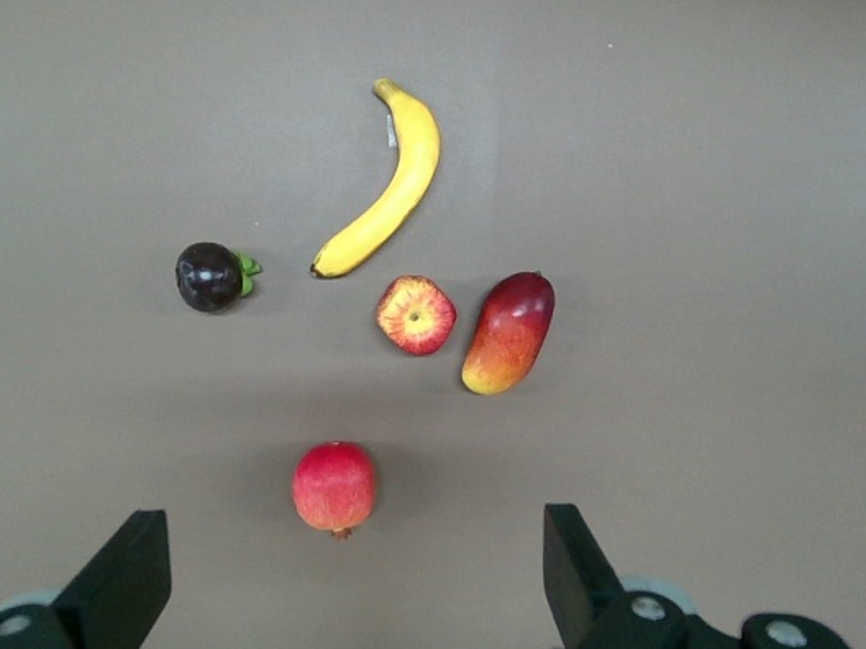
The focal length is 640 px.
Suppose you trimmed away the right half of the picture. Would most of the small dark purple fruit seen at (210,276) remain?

Yes.

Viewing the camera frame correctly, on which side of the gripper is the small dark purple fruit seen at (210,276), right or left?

Left.

